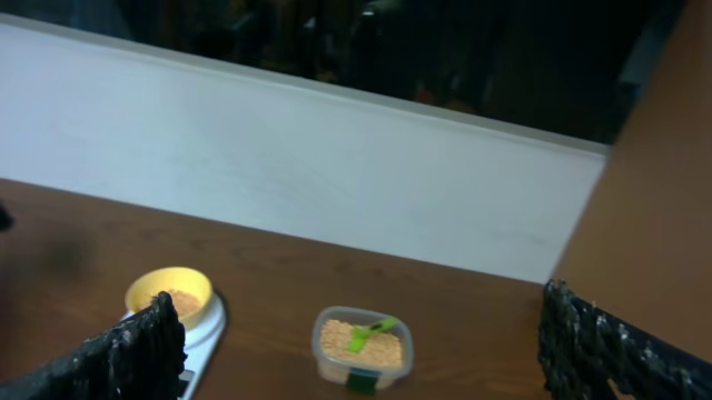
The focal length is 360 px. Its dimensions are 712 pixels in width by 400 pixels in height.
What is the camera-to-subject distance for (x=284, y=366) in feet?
1.960

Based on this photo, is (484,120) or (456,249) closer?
(484,120)

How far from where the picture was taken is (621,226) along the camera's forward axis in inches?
28.80

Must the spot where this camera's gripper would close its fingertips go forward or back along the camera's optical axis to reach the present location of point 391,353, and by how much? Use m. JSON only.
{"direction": "forward", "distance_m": 0.509}

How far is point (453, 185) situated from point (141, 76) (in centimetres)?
72.3

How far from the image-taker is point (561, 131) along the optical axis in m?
0.798

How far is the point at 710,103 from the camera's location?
1.979 feet

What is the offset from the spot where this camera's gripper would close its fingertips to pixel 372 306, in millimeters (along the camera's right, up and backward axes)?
(42, -194, -667)

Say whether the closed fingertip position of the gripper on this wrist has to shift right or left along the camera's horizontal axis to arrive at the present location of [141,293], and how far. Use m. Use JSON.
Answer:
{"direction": "left", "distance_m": 0.336}

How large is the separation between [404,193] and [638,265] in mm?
474

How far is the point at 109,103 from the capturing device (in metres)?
0.790

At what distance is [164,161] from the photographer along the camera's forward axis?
845mm

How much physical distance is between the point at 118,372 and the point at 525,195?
0.890 meters

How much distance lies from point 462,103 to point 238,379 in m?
0.678

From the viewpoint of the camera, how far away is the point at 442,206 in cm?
86.3

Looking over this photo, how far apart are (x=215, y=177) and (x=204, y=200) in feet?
0.246

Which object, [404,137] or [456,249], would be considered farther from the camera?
[456,249]

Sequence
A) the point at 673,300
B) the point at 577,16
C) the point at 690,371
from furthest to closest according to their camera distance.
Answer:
1. the point at 577,16
2. the point at 673,300
3. the point at 690,371

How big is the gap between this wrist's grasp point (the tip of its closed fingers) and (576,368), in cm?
5.1

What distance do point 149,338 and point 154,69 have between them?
0.822 metres

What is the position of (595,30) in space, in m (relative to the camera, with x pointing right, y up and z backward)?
(0.486, 0.335, -0.714)

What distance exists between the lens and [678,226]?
2.012ft

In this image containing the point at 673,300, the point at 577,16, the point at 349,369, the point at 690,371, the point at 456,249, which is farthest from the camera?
the point at 456,249

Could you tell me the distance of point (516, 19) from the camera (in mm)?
706

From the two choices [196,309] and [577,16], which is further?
[577,16]

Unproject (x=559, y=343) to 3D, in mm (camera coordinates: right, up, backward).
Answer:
(47, -33, -82)

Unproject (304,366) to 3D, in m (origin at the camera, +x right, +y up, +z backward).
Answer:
(-0.081, -0.283, -0.604)
